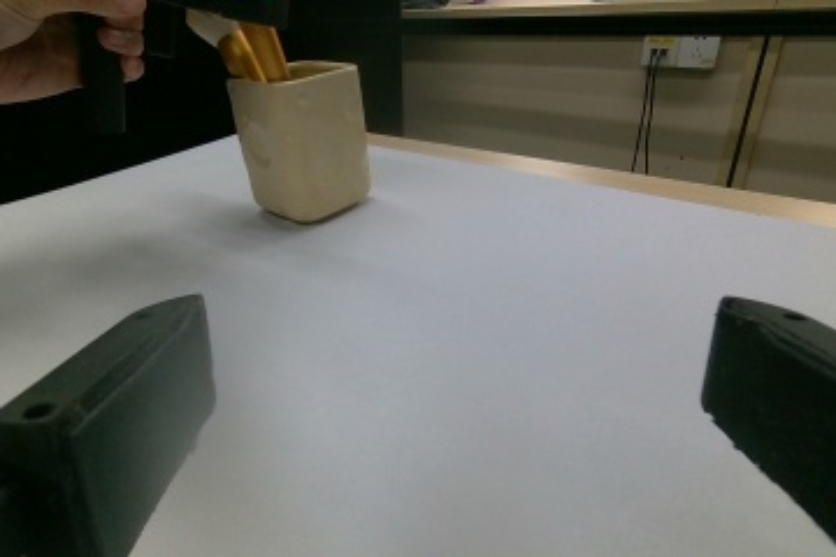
Which way must the camera pan, right or left, for the gold handle to leave the frame without ever passing the middle?
a. right
b. left

a

Want the gold handle closer to the image centre? Push it from which side, right or left?
a. left
b. right

a

